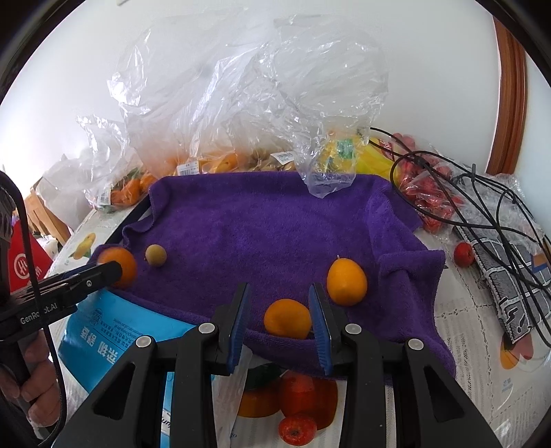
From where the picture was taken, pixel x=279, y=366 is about 13.4 centimeters away.
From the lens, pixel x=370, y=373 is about 5.2 centimeters away.
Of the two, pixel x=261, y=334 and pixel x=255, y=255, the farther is pixel x=255, y=255.
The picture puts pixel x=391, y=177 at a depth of 22.7 centimeters.
